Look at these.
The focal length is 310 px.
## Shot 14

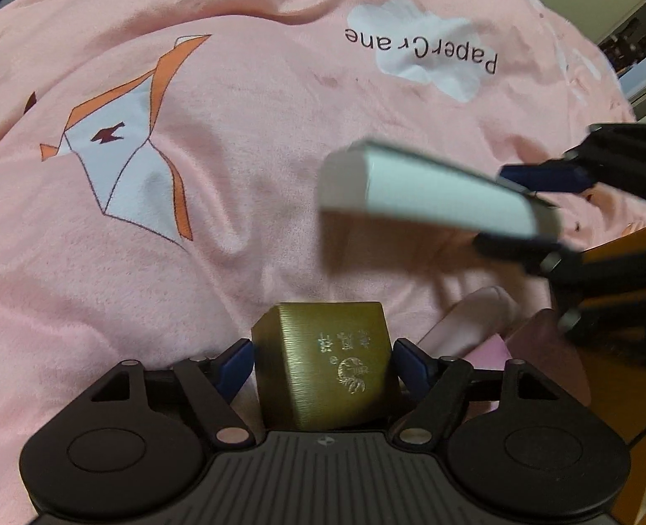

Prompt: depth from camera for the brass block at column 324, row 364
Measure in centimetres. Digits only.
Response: 11.5

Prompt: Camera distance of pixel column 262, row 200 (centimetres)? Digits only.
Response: 14.6

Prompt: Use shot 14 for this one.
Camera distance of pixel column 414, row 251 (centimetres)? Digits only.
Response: 19.0

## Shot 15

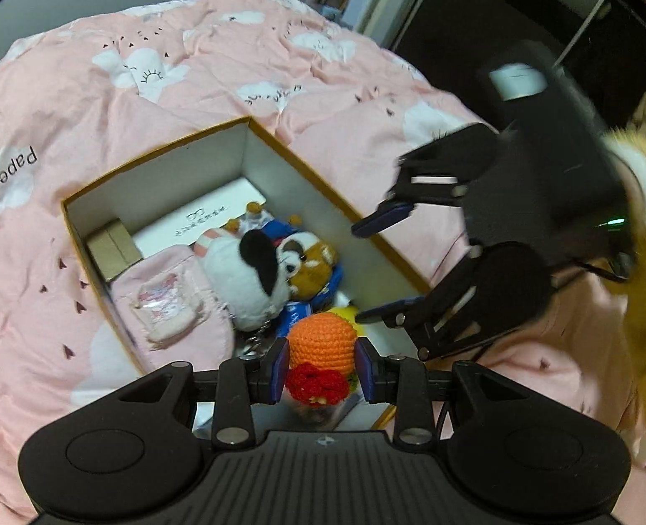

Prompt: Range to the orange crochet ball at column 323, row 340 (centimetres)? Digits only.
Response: 13.4

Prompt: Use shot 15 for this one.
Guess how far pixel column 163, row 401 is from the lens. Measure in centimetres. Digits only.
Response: 6.7

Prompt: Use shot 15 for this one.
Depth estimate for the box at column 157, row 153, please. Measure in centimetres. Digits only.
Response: 24.8

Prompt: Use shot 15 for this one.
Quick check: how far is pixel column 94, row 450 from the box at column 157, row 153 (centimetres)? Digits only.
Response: 27.0

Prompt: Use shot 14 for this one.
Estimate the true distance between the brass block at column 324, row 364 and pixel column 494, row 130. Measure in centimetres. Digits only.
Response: 29.6

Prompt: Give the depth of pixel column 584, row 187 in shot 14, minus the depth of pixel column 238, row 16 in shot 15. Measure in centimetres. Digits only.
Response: -64.2

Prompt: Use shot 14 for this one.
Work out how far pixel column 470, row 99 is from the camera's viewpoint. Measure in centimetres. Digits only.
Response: 27.3

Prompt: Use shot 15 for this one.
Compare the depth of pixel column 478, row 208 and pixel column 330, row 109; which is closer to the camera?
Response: pixel column 478, row 208

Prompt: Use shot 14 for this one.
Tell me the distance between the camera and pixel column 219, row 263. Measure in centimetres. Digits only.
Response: 13.6

